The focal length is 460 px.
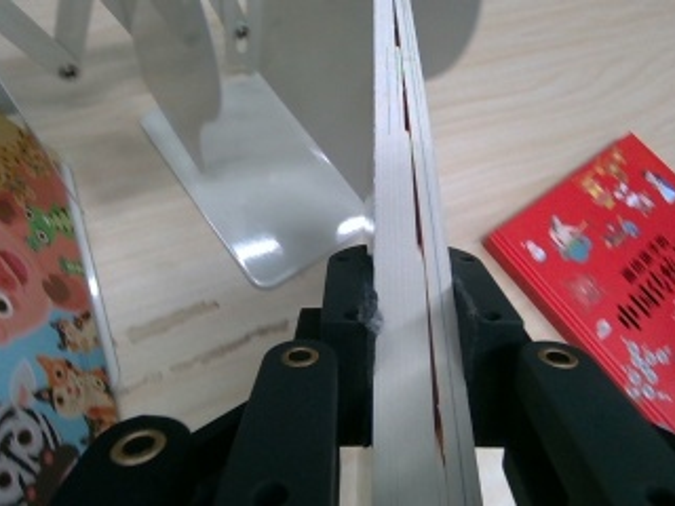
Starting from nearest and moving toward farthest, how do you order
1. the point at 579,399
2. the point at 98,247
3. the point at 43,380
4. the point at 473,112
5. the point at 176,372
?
the point at 579,399
the point at 43,380
the point at 176,372
the point at 98,247
the point at 473,112

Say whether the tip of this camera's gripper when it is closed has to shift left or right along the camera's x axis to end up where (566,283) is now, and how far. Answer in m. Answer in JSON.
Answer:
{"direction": "right", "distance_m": 0.123}

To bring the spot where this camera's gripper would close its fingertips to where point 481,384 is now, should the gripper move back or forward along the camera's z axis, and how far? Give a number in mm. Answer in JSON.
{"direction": "back", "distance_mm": 35}

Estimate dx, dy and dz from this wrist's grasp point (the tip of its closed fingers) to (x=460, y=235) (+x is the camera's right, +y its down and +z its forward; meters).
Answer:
(0.062, -0.018, 0.174)

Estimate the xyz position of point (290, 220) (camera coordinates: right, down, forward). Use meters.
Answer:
(-0.027, -0.019, 0.268)

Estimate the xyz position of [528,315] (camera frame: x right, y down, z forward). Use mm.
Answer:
(114, 37, 267)

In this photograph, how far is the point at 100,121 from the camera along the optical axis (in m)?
0.28

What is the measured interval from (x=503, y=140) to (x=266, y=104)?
0.17 meters

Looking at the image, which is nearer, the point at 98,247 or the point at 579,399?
the point at 579,399

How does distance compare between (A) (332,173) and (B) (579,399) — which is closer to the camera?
(B) (579,399)

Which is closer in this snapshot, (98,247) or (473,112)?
(98,247)

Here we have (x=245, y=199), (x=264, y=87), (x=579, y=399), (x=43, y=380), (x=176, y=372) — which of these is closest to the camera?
(x=579, y=399)

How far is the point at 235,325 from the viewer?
23.6cm

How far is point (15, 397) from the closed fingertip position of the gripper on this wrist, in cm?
14.2

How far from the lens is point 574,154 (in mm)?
337

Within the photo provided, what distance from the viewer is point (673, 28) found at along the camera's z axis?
44.7 centimetres

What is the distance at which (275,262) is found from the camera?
0.26 metres

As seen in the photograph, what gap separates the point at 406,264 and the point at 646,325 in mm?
251

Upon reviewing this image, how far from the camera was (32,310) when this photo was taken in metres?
0.19

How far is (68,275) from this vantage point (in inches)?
8.57

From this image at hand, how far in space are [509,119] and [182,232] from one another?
0.25m

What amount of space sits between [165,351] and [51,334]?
50 mm

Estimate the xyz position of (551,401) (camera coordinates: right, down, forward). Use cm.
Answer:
(2.9, 2.0, 5.9)

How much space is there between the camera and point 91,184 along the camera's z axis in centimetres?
25.8

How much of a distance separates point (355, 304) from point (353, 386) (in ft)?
0.05

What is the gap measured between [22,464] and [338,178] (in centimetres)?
20.5

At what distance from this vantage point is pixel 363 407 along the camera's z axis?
0.08 m
